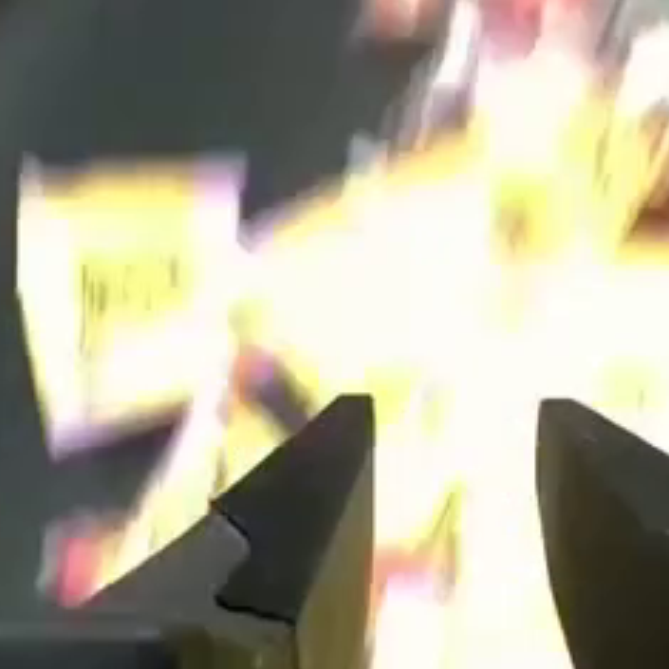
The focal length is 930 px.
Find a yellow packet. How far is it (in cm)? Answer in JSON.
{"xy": [126, 229], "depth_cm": 29.2}
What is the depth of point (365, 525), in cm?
8.7
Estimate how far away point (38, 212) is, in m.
0.288
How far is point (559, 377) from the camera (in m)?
0.253
